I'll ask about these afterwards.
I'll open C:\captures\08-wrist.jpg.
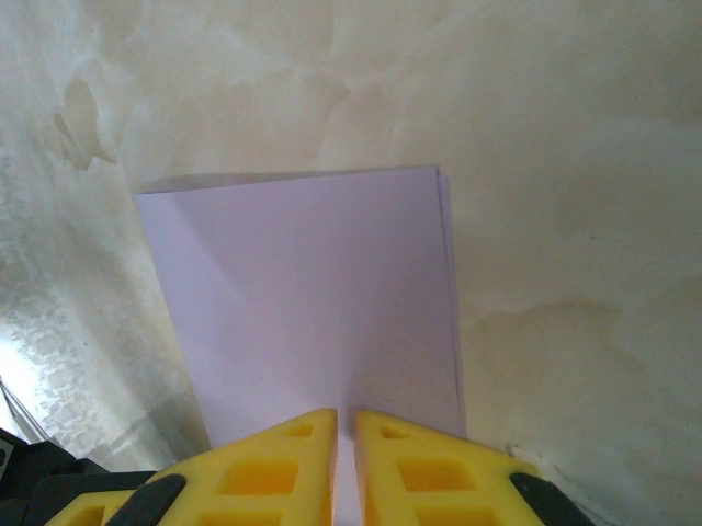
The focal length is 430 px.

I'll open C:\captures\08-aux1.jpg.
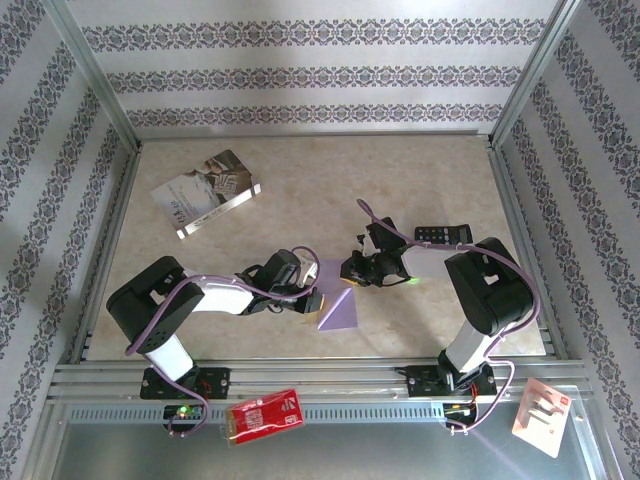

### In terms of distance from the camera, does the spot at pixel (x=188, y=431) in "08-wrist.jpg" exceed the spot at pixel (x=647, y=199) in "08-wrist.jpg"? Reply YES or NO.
YES

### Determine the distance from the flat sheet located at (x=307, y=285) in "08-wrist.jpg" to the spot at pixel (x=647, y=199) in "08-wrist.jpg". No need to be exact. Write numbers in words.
Six centimetres

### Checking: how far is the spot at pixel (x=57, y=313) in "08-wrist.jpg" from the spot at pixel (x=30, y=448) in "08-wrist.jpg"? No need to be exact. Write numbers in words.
Nine centimetres

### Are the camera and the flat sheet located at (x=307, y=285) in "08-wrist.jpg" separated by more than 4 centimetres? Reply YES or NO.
YES

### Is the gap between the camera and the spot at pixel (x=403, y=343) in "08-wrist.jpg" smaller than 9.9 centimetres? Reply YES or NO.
YES

